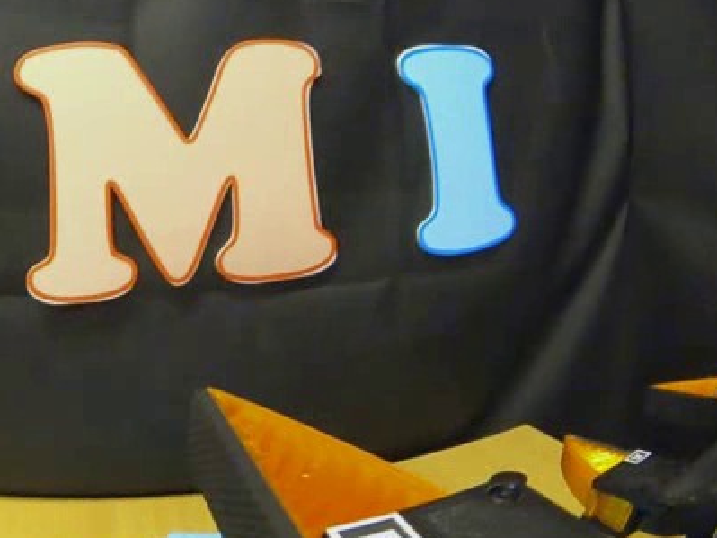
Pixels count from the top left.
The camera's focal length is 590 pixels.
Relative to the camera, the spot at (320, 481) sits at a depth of 0.116 meters.
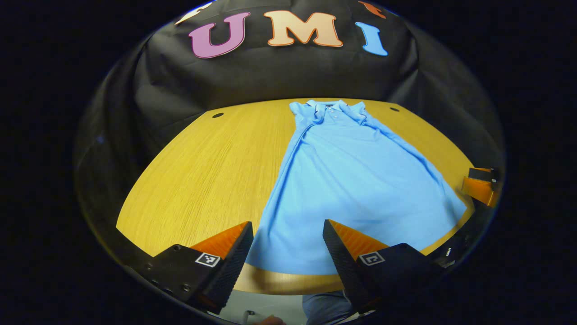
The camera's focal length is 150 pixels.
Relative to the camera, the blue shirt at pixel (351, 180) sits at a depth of 0.218 meters.
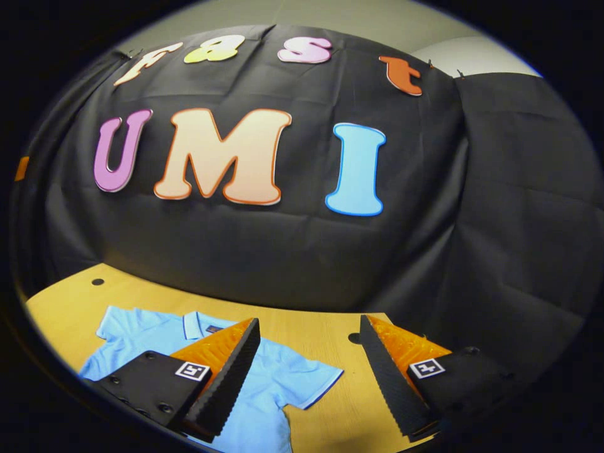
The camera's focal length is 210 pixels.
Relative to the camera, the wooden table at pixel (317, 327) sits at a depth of 0.469 meters.
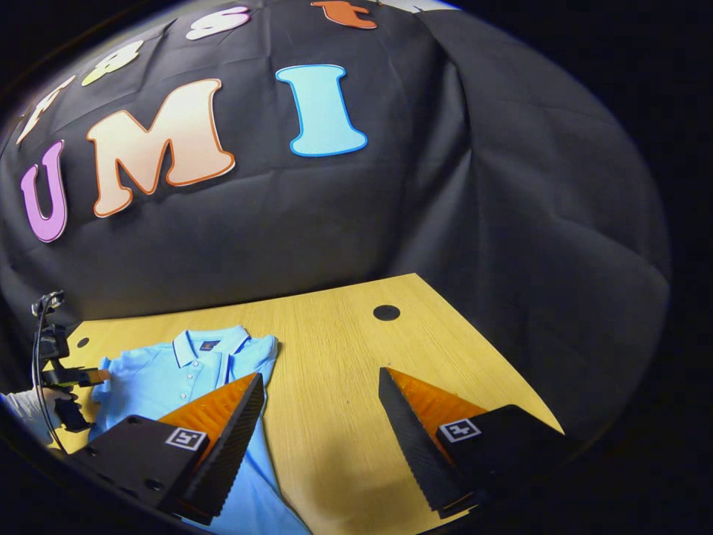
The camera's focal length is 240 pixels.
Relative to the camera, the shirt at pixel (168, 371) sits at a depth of 0.279 meters.
